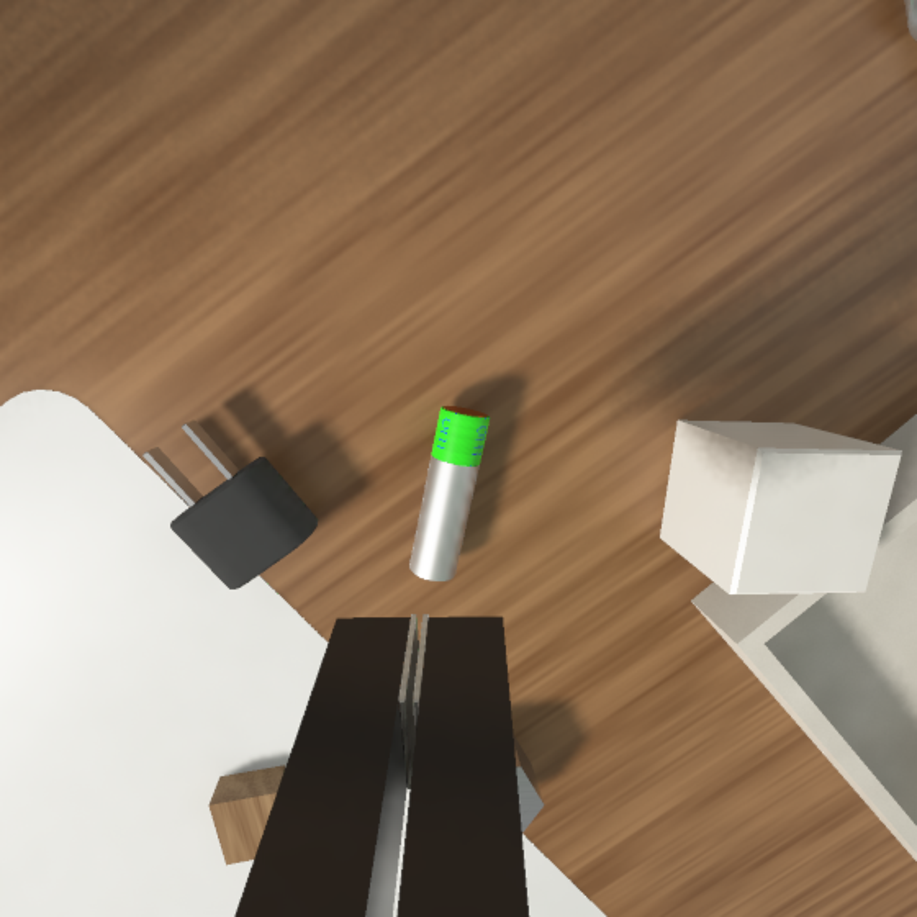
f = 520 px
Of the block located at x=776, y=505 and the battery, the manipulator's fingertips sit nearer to the battery.
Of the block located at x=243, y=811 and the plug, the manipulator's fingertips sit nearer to the plug.
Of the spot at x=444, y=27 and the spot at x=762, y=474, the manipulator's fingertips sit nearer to the spot at x=762, y=474.
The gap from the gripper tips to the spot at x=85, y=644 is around 12.5 centimeters.
